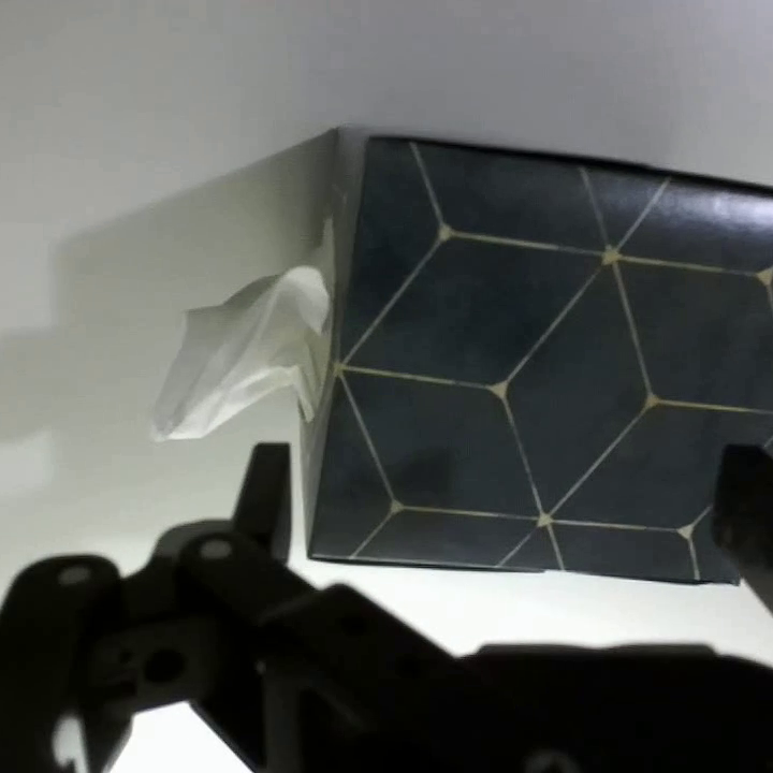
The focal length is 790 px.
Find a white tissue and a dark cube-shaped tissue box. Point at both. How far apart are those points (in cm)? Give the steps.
White tissue: pixel (254, 341), depth ≈ 19.9 cm
Dark cube-shaped tissue box: pixel (588, 299), depth ≈ 19.7 cm
Offset in the image plane ≈ 8.4 cm
Depth offset = 19.9 − 19.7 = 0.2 cm
Distance = √(offset in the image plane² + depth offset²) = √(8.4² + 0.2²) = 8.4 cm
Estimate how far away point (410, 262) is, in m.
0.190
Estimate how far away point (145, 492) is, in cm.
32.5
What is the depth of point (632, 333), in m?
0.201
